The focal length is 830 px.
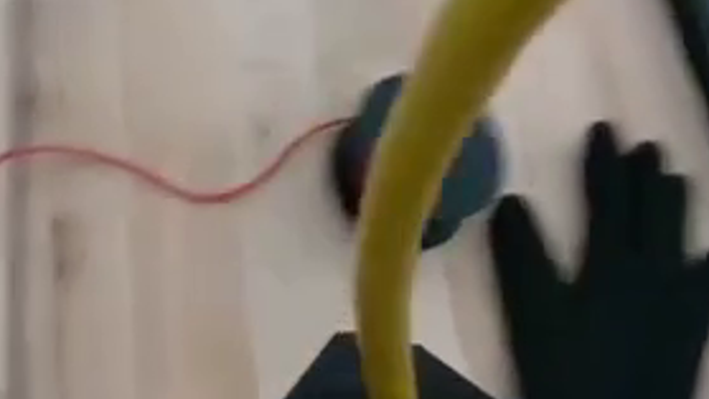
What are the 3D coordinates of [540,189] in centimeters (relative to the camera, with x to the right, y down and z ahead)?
(8.6, -0.4, 39.5)

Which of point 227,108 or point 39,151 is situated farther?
point 227,108

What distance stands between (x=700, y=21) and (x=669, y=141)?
0.263 ft

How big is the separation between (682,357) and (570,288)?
0.057 meters

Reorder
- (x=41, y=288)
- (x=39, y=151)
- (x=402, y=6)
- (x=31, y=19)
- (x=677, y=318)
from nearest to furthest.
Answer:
1. (x=41, y=288)
2. (x=39, y=151)
3. (x=31, y=19)
4. (x=677, y=318)
5. (x=402, y=6)

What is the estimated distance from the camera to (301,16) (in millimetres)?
387

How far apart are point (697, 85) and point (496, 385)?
0.762ft

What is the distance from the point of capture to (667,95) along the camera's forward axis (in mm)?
460

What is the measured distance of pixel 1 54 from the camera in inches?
12.61

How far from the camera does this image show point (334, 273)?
333 mm

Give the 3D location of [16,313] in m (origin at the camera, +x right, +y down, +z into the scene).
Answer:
(-0.118, 0.040, 0.278)

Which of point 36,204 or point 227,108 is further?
point 227,108

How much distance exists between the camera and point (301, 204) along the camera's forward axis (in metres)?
0.342

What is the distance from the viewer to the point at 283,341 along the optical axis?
0.311 meters

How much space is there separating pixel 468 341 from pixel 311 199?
8.8cm

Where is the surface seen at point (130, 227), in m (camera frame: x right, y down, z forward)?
(-0.085, 0.011, 0.309)

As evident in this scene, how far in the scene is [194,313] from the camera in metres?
0.303

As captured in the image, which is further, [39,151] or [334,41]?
[334,41]

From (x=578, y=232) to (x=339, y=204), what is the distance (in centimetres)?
12.0

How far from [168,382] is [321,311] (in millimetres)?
67

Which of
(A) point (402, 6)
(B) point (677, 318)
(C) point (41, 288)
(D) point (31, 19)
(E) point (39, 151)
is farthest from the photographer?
(A) point (402, 6)

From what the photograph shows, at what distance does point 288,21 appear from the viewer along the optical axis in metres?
0.382

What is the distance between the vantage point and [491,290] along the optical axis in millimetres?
358
